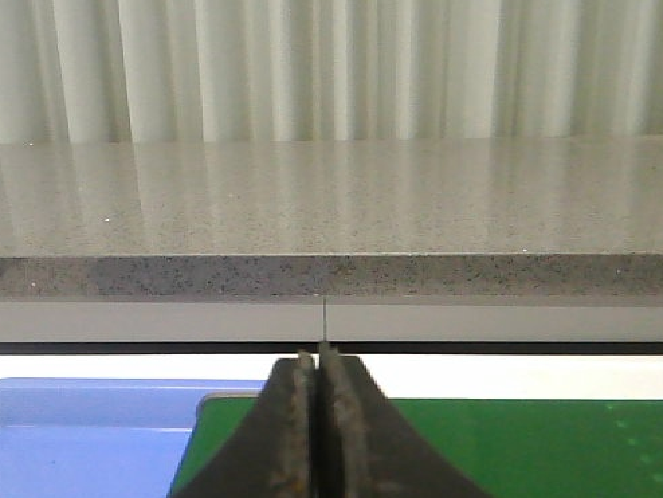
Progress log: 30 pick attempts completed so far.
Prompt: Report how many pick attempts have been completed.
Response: 30 pick attempts have been completed.

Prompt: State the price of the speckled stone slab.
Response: Can't tell from the photo.

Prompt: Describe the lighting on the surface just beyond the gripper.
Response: Bright, with washed-out white areas.

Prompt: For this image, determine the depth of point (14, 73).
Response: 42.7 in

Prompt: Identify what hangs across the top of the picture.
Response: It is a pale, pleated curtain.

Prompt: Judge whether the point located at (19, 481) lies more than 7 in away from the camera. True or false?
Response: true

